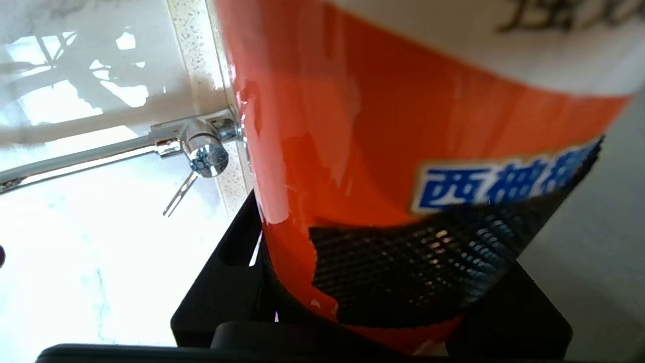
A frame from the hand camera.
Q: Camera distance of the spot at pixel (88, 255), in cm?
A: The depth is 51.8cm.
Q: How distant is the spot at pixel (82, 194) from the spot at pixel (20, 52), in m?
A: About 0.192m apart.
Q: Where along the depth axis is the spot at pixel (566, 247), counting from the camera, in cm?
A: Approximately 30.5cm.
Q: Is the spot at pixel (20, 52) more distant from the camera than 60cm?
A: no
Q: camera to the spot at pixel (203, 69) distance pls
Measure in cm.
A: 43.0cm, roughly.
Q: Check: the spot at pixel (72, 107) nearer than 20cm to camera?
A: no
